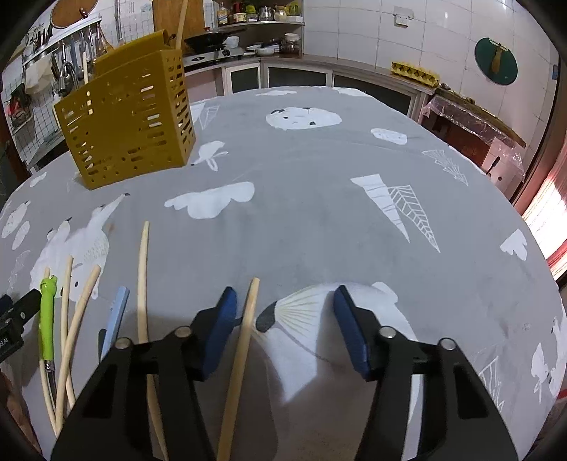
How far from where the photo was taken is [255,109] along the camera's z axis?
0.309 m

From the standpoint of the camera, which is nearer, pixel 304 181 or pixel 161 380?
pixel 161 380

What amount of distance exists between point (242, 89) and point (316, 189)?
1412 mm

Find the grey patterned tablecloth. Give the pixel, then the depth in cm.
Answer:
[319,198], 17.4 cm

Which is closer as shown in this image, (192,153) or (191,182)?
(191,182)

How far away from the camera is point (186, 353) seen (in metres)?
0.066

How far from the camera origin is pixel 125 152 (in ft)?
0.587

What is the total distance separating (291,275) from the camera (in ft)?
0.429

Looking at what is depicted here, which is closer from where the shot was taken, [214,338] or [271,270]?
[214,338]

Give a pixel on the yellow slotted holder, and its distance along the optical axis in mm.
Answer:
[129,117], 153 mm

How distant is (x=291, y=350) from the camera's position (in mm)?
102

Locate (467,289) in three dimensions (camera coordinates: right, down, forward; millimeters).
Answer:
(137, 42, 116)

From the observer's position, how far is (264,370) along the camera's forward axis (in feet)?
0.311

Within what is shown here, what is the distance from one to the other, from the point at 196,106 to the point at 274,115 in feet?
0.514

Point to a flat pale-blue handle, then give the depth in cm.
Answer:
(115,319), 10.3 cm

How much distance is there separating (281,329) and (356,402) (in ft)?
0.191

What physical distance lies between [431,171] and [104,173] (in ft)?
1.283

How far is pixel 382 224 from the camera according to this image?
0.514 ft

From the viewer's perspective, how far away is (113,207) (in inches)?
6.68

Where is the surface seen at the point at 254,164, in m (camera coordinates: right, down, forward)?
(-0.030, -0.068, 0.207)
